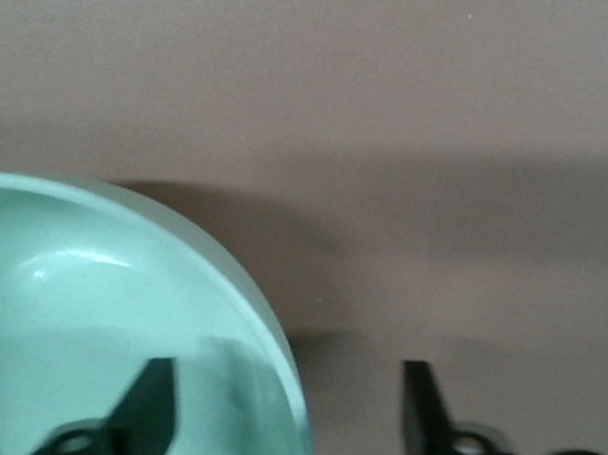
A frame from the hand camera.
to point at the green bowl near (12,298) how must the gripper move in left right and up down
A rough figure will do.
Left by 8 centimetres, then up by 2 centimetres

